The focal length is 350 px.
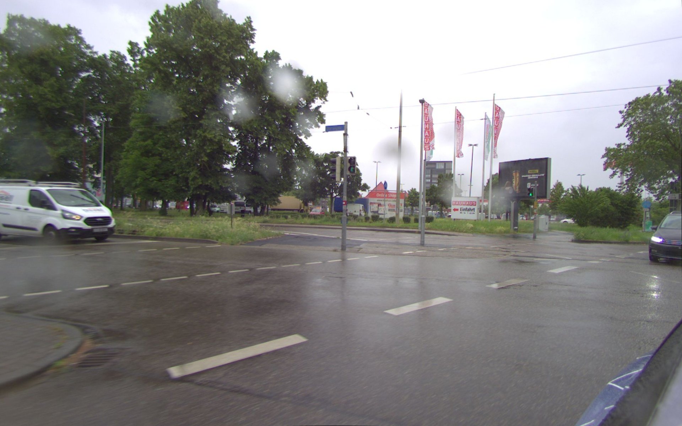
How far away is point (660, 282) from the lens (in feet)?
24.6

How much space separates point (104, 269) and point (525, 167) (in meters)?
26.8

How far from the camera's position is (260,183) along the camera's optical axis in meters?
39.9

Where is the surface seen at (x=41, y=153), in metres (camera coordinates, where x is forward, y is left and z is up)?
(42.57, 35.60, 6.40)

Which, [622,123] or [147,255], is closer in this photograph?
[147,255]

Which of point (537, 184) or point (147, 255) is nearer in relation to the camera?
point (147, 255)

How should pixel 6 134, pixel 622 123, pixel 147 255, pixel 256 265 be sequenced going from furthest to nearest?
1. pixel 6 134
2. pixel 622 123
3. pixel 147 255
4. pixel 256 265

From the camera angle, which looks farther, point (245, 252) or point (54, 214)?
point (54, 214)

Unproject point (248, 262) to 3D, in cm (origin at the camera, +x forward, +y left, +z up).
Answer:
(917, 229, -134)

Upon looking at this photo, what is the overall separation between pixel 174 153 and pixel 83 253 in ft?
90.6

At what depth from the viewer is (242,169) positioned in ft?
132

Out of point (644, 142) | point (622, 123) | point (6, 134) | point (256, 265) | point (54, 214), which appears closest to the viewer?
point (256, 265)

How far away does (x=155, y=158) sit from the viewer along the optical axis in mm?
35326

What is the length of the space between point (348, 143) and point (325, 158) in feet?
105

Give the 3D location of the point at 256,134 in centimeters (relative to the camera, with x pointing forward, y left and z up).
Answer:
(3653, 823, 744)

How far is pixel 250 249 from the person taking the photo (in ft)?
38.3

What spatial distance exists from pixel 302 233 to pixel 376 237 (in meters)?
4.06

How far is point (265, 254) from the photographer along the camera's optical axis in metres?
10.6

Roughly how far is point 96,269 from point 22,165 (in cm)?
4943

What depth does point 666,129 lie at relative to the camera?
28541mm

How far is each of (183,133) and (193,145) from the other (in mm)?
7436

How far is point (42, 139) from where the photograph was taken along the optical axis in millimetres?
40724

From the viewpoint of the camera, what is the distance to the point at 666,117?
28998mm
